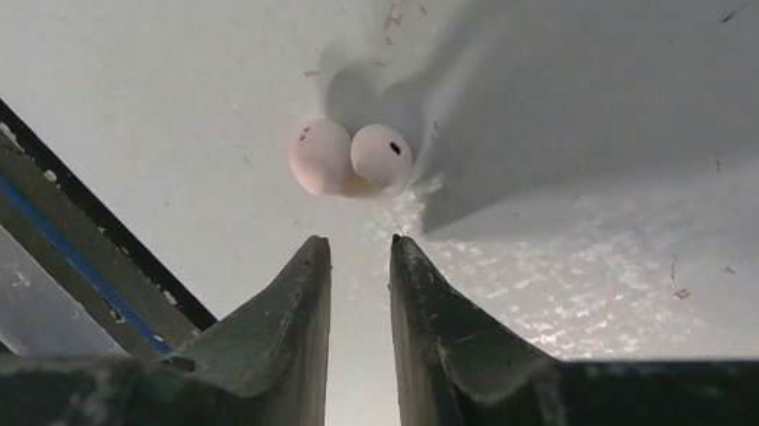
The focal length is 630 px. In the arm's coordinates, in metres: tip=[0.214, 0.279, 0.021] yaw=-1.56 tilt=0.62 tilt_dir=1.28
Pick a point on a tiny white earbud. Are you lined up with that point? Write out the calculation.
Tiny white earbud: at (320, 165)
Spot straight below the gripper: (384, 221)
Offset right in the picture ≈ -0.010 m
Offset up in the picture ≈ 0.022 m
Picture right, in the arm's axes = (cos(yaw), sin(yaw)) = (cos(-1.56), sin(-1.56)) = (0.011, -1.000)
Picture up, in the arm's axes = (-sin(yaw), cos(yaw)) = (1.000, 0.011)
Move = offset right · picture right + offset up · picture up = -0.010 · (0.011, -1.000) + 0.022 · (1.000, 0.011) = (0.022, 0.010) m
Goal = tip + move = (0.214, 0.279) + (0.022, 0.010) = (0.236, 0.289) m
Length of the move = √(0.022² + 0.010²) = 0.024 m
Lined up (within 0.02 m)? 0.024 ≥ 0.02, so no
